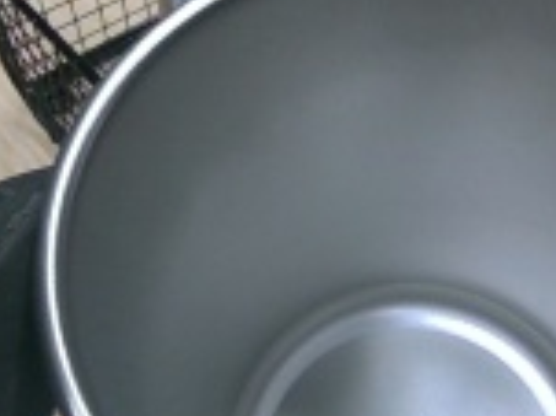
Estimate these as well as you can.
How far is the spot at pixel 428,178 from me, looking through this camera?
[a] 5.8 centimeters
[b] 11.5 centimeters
[b] 11.5 centimeters
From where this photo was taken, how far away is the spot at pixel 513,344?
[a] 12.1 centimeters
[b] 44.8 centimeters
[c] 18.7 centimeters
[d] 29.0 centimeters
[a] 12.1 centimeters
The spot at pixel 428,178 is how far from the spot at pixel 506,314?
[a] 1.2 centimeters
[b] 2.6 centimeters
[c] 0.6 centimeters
[b] 2.6 centimeters
